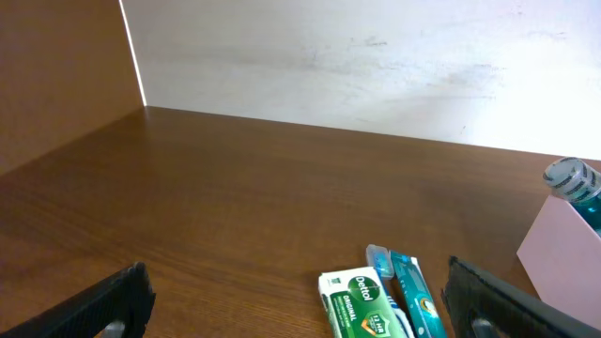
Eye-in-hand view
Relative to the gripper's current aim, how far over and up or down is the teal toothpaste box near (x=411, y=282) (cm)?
10.4 centimetres right, then 14.9 centimetres down.
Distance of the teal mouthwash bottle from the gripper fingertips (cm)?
28.5 centimetres.
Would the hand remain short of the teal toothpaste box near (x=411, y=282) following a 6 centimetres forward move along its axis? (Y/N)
Y.
